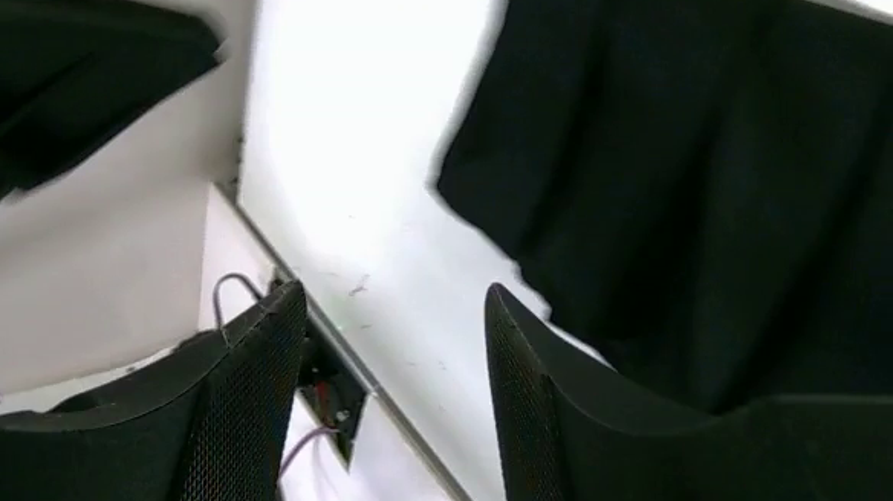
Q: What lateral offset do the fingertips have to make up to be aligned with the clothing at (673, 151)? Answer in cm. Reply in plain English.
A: For the clothing at (673, 151): 11.8 centimetres right.
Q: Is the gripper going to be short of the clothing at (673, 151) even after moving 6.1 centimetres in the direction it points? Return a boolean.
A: true
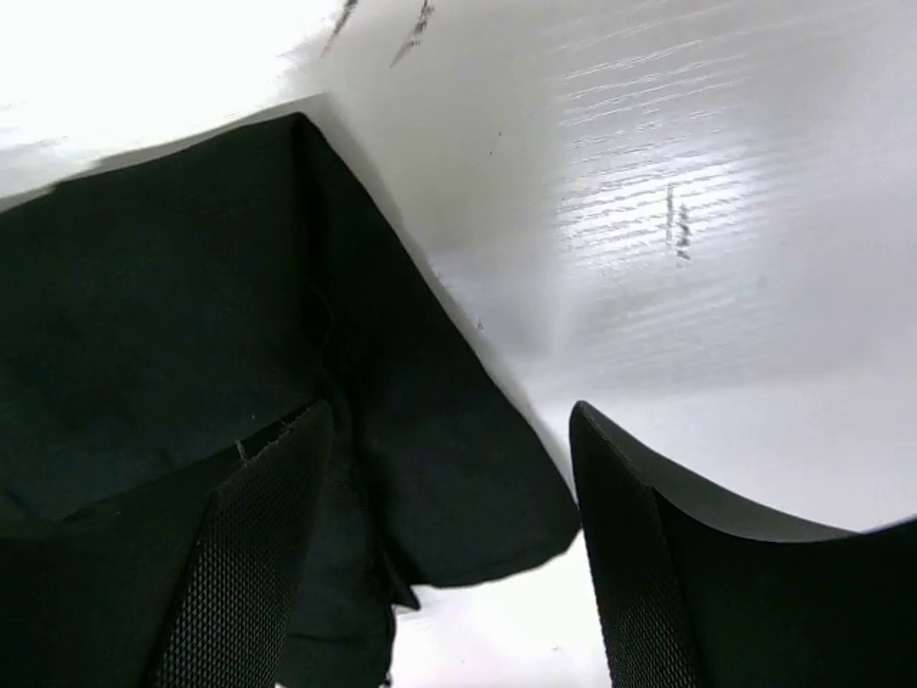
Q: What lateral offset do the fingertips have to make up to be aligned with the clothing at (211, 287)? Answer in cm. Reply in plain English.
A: For the clothing at (211, 287): 5.6 centimetres left.
